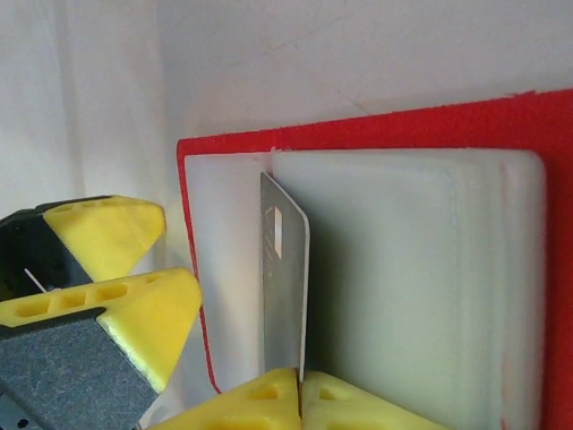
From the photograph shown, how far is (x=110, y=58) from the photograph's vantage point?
0.34 meters

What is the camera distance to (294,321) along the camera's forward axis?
100 millimetres

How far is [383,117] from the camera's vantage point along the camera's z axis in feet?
0.28

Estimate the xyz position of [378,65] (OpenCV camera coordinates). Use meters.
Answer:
(0.018, -0.029, 0.087)

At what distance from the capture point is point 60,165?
2.022 ft

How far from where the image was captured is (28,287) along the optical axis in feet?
0.71

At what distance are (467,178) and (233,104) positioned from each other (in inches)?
3.90

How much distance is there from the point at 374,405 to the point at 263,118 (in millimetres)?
86

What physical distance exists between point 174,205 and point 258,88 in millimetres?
109

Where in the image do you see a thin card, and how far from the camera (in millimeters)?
[287,291], 106 millimeters

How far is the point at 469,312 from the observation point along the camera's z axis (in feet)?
0.22

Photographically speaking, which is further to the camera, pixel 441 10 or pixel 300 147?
pixel 300 147

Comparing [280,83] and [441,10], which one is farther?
[280,83]

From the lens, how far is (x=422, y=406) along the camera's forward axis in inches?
3.04

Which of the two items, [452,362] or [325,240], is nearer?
[452,362]

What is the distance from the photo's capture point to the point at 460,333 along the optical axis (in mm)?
70

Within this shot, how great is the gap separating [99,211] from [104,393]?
0.12 metres

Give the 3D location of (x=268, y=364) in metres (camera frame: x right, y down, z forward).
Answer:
(-0.005, 0.044, 0.129)
